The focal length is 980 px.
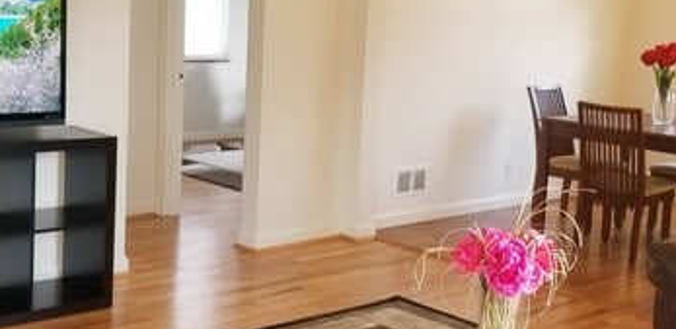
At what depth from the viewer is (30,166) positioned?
3.91m

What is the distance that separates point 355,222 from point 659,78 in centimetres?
189

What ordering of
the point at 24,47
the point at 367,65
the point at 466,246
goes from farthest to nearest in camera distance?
1. the point at 367,65
2. the point at 24,47
3. the point at 466,246

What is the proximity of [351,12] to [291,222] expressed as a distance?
1215mm

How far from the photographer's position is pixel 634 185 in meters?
5.16

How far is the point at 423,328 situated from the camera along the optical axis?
405 centimetres

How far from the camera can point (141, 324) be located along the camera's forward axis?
3.92m

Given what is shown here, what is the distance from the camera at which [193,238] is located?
5.41 metres

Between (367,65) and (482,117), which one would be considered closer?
(367,65)

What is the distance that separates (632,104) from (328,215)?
2970 millimetres

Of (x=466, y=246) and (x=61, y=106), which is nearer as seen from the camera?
(x=466, y=246)

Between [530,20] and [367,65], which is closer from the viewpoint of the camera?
[367,65]

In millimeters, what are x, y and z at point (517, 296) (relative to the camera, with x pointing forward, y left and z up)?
(2013, -367, -272)

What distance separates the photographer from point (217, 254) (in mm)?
5103

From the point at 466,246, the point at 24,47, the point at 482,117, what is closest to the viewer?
the point at 466,246

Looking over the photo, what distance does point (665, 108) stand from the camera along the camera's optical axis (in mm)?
5590

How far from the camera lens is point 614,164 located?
524cm

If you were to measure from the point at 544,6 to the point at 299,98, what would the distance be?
2.17 m

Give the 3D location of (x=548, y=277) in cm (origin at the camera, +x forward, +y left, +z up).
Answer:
(202, -43, -23)

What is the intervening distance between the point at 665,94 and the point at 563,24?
1.38 metres

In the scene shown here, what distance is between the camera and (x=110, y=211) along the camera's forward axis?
403cm

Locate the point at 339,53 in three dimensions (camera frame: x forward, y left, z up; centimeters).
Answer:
(547, -1, 62)

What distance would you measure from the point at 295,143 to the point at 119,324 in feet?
5.77
